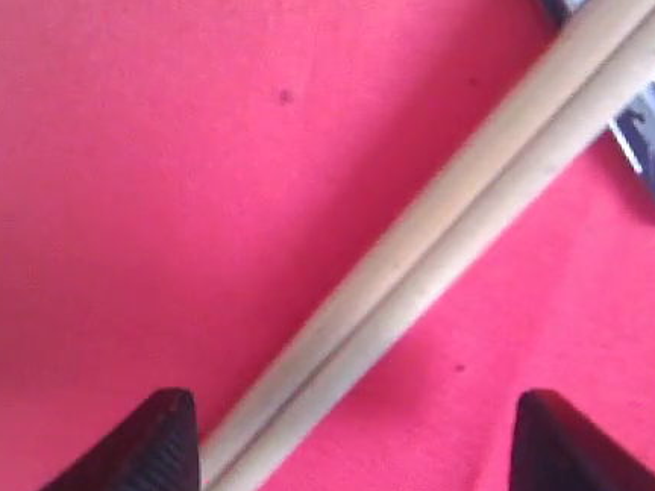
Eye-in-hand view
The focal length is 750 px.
Estimate the camera's range to the metal knife at column 634, row 112.
[A] 0.07 m
[B] 0.11 m
B
From where this photo was taken, how far away is pixel column 307, row 172?
[A] 0.13 m
[B] 0.07 m
A
i need the depth for pixel column 229, row 338
[A] 0.28 m
[B] 0.14 m
B
What's the depth to pixel column 266, row 217?
[A] 0.13 m
[B] 0.07 m
A
Checking: how far is the metal knife at column 634, row 112 from pixel column 219, row 40?
[A] 0.23 m
[B] 0.15 m
[C] 0.07 m
[D] 0.10 m
C
Measured from the camera, is pixel column 382, row 399 farther than pixel column 443, row 199?
[A] Yes
[B] No
A
